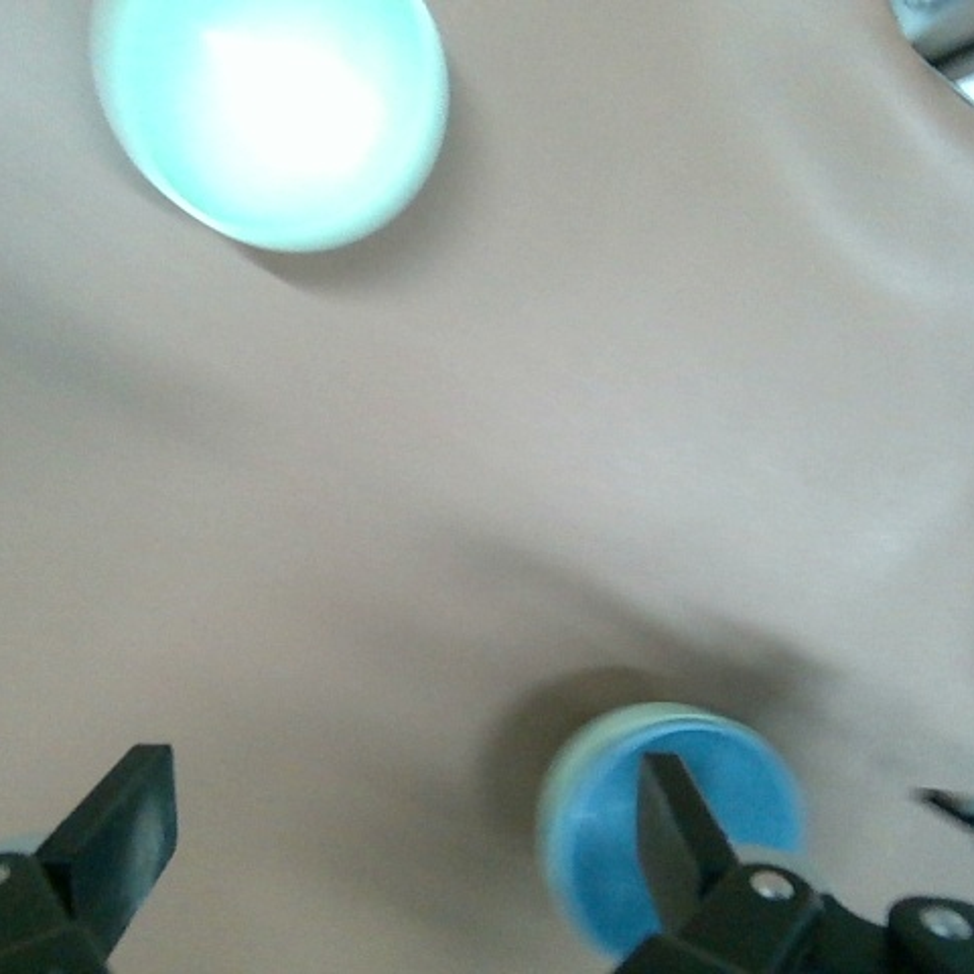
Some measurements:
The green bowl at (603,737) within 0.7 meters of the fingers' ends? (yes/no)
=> Yes.
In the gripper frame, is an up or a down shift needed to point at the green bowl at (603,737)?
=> Down.
